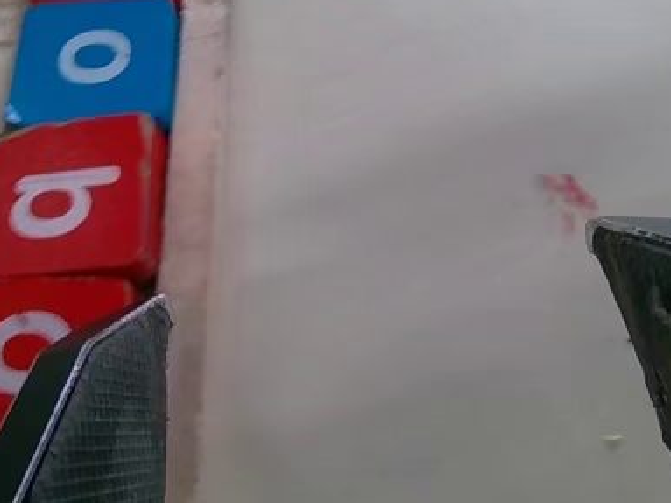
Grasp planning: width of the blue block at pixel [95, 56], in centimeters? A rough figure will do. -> 3 cm
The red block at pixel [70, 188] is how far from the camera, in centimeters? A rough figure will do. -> 12 cm
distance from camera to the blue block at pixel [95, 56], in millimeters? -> 132 mm
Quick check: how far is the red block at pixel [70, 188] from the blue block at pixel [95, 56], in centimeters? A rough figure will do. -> 3 cm
